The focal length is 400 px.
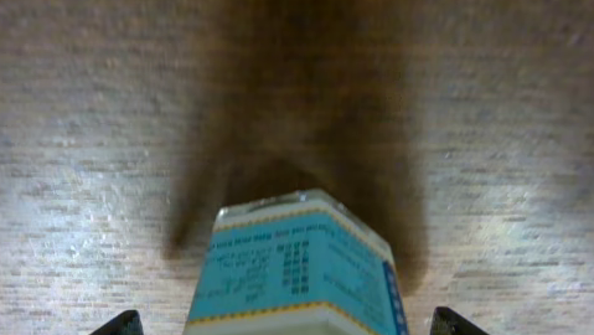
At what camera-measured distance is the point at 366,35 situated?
70 millimetres

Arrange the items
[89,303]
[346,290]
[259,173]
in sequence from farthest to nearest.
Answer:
[89,303] → [259,173] → [346,290]

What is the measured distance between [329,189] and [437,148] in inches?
0.92

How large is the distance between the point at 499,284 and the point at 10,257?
0.125 meters

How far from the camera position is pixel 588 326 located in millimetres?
108

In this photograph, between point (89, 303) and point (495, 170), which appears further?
point (89, 303)

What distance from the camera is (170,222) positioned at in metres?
0.093

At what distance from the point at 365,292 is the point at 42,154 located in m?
0.072

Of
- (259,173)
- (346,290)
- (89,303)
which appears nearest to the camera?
(346,290)

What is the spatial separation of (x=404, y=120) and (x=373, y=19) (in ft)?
0.066

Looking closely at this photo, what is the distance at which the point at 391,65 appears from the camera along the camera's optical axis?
0.072 m

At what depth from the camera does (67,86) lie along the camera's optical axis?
7.7 cm

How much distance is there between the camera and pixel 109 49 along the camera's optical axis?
7.3 centimetres

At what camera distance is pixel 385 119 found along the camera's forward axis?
0.078m

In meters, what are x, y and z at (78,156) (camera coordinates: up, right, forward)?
(0.002, -0.046, 0.084)

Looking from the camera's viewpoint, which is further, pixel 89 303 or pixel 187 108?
pixel 89 303

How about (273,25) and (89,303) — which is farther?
(89,303)

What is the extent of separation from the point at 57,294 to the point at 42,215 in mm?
28

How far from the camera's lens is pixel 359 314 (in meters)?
0.062

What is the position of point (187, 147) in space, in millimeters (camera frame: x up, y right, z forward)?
(4, -22, 82)

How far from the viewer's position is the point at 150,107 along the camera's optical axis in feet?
0.257

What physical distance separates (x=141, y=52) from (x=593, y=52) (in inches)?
3.12

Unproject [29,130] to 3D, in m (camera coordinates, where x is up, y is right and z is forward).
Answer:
(0.008, -0.055, 0.082)
